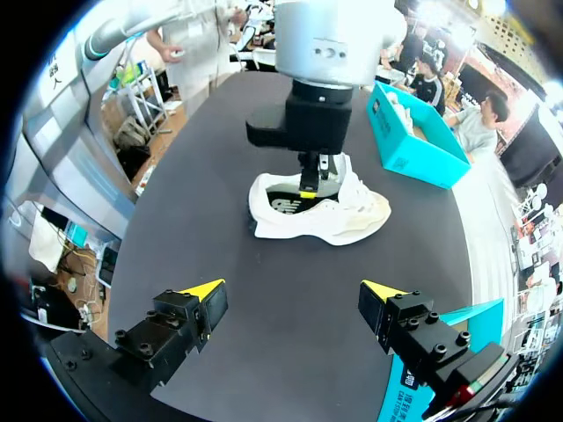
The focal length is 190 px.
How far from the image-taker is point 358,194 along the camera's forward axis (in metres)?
0.31

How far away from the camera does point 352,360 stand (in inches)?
10.18

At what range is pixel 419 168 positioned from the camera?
0.44m

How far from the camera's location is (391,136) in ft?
1.44

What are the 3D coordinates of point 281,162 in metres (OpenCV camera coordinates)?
(-0.029, -0.134, 0.444)

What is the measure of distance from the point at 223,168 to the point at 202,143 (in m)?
0.13

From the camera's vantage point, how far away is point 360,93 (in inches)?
28.07

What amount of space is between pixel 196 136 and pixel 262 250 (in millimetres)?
403

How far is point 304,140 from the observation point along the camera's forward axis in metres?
0.18

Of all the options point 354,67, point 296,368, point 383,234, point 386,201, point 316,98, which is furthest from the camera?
point 383,234

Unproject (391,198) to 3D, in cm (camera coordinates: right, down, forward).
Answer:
(25.3, -4.7, 43.4)

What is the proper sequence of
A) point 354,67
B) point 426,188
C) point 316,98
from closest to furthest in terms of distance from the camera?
point 354,67 → point 316,98 → point 426,188

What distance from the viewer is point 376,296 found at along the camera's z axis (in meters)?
0.08

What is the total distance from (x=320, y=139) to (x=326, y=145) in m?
0.01

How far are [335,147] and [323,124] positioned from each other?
0.103 ft

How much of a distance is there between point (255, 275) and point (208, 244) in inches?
4.44

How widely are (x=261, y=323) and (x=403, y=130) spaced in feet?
1.75

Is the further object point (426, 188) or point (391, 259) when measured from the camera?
point (426, 188)

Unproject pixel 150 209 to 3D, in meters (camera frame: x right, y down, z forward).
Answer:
(-0.345, -0.016, 0.349)

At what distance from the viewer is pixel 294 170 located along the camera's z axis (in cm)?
43.6

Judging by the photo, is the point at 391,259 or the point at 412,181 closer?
the point at 391,259

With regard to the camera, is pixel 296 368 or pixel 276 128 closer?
pixel 276 128

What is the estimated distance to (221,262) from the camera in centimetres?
32.3
